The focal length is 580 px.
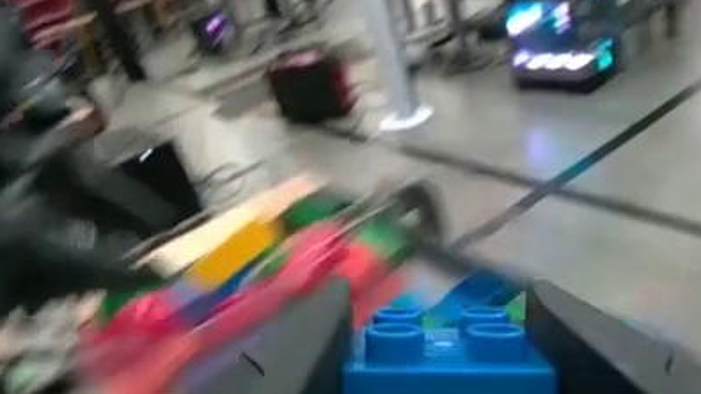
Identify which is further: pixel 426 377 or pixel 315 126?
pixel 315 126

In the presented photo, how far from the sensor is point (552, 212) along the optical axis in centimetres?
214.3

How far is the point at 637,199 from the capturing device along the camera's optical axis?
205.1 centimetres

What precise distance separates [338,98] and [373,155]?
702 millimetres

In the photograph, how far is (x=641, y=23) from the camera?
3418 mm

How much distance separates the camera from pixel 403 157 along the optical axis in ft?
9.836

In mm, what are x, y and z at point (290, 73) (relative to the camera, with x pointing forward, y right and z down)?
(3757, -387, -799)

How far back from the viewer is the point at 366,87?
409.5 cm

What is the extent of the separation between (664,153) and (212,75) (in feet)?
13.352

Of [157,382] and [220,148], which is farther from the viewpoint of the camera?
[220,148]

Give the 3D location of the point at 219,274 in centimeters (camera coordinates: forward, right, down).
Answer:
(44.3, -10.1, 6.0)

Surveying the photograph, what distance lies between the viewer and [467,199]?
2415 millimetres

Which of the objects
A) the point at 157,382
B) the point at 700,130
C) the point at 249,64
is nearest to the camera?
the point at 157,382

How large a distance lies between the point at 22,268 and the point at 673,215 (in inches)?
81.43

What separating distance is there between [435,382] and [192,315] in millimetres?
325

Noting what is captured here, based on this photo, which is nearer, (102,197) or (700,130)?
(102,197)

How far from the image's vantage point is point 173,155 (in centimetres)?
224.5

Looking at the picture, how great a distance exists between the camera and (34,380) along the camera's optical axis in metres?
0.476

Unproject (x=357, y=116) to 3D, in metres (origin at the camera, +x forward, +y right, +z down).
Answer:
(3.733, 0.050, -0.522)

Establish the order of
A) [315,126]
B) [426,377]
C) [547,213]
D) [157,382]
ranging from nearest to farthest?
[426,377]
[157,382]
[547,213]
[315,126]

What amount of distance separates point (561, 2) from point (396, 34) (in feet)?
2.966

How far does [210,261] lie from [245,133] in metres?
3.717

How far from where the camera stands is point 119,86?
5.320m
